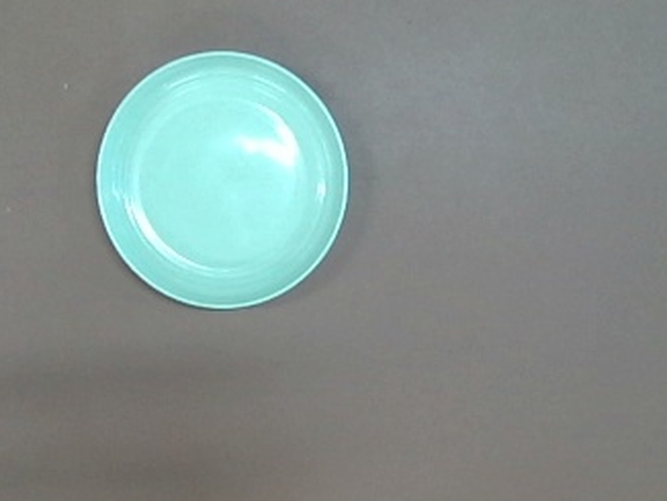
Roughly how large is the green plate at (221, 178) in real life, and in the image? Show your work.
Physical size: about 20.1 cm
Edges: (223, 52), (223, 309)
Size in pixels = 309 - 52 = 257 px
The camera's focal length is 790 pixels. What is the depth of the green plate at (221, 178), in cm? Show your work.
Depth = focal length * physical size / size in pixels = 790 * 20.1 / 257 = 61.8 cm
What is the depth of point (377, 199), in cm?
64.5
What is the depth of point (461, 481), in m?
0.688
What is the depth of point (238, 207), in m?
0.647
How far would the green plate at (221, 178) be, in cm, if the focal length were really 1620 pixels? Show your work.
Depth = focal length * physical size / size in pixels = 1620 * 20.1 / 257 = 126.7 cm
